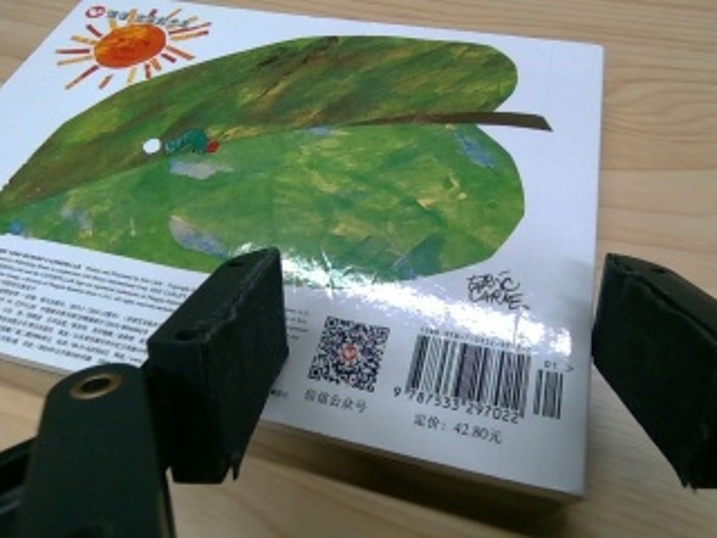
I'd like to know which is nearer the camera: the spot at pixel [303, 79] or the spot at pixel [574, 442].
The spot at pixel [574, 442].

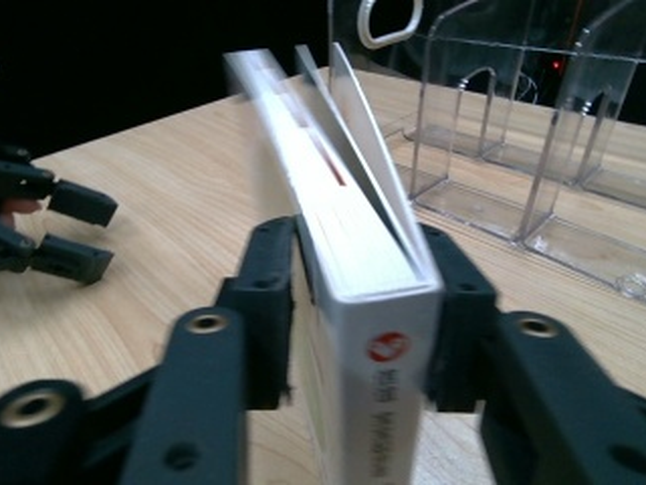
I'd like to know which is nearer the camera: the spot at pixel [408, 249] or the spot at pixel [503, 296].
The spot at pixel [408, 249].

